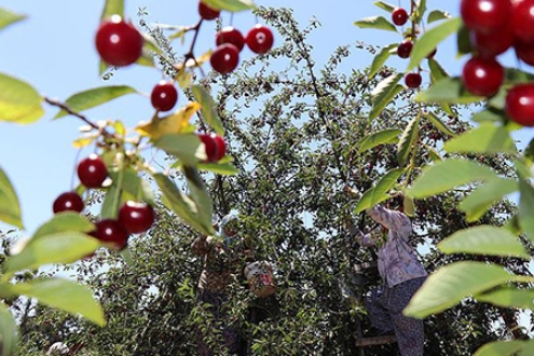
please estimate depth for the cherry cluster @ [407, 48]
(in centimetres) Answer in JSON.
Answer: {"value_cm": 94.3}
I'd like the distance from the camera to the green leaf @ [456, 286]. (in centimetres) Answer in JSON.
Answer: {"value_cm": 55.9}
How much distance separates the camera from the surface at [120, 219]? (in centimetres) Answer in JSON.
Answer: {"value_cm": 65.6}
